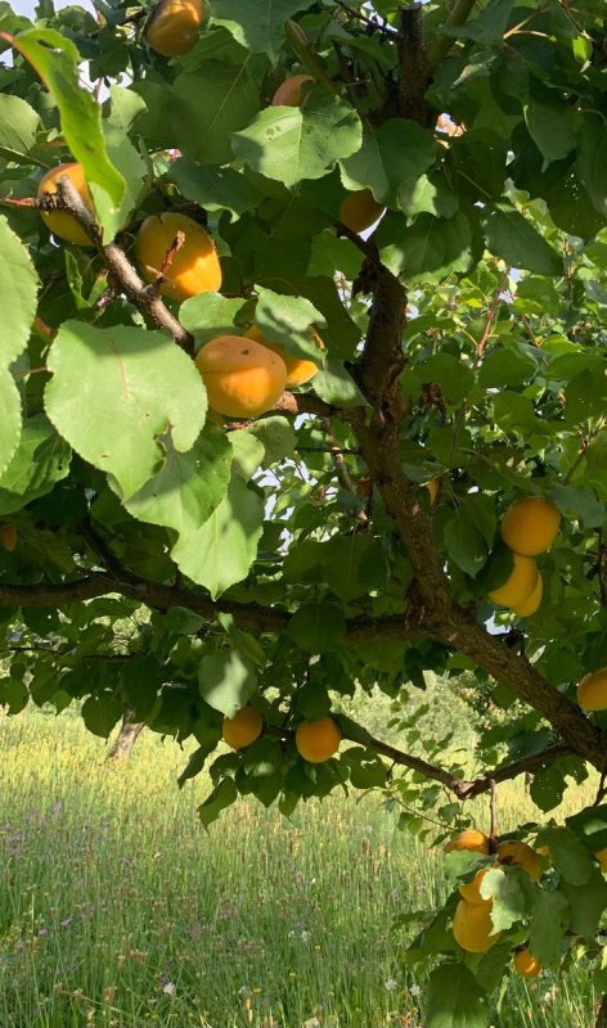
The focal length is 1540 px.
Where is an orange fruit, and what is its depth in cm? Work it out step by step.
Position in the image: (241, 375)
Opposite edges: (199, 350), (277, 398)
Size in the image = sqrt((277 - 199)^2 + (398 - 350)^2) = 92 px
Real size ≈ 4.4 cm
Distance = focal length * real size / size in the image = 1540 * 4.4 / 92 = 73.7 cm
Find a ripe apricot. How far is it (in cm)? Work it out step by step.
Position in the image: (184, 262)
Opposite edges: (145, 219), (212, 292)
Size in the image = sqrt((212 - 145)^2 + (292 - 219)^2) = 99 px
Real size ≈ 5.3 cm
Distance = focal length * real size / size in the image = 1540 * 5.3 / 99 = 82.4 cm
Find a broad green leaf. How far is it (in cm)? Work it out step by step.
Position in the image: (77, 118)
Opposite edges: (39, 28), (121, 226)
Size in the image = sqrt((121 - 39)^2 + (226 - 28)^2) = 214 px
Real size ≈ 8.0 cm
Distance = focal length * real size / size in the image = 1540 * 8.0 / 214 = 57.6 cm
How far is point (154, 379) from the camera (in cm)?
66.1
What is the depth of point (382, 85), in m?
0.946
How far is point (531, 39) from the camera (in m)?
0.907
